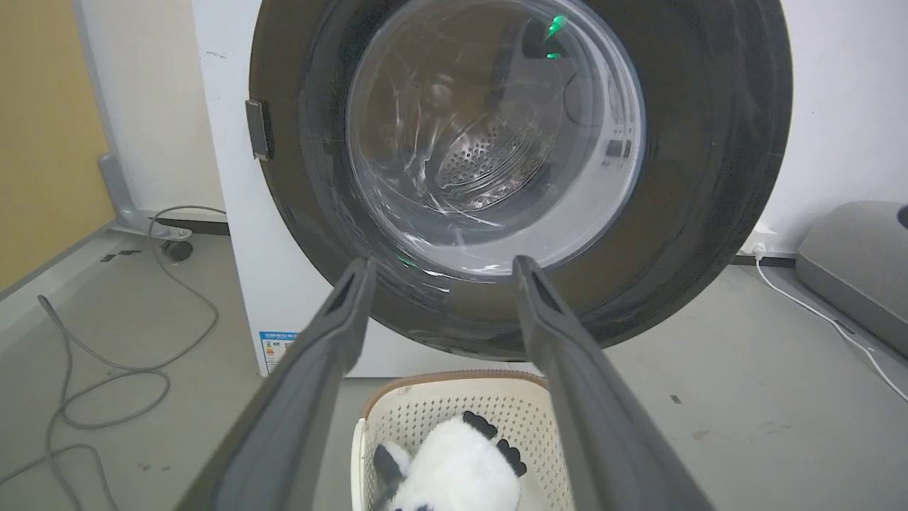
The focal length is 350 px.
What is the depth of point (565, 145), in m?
0.471
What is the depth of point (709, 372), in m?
0.803
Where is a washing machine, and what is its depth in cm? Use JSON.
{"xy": [452, 133], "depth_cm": 47.2}
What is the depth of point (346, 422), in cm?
59.1
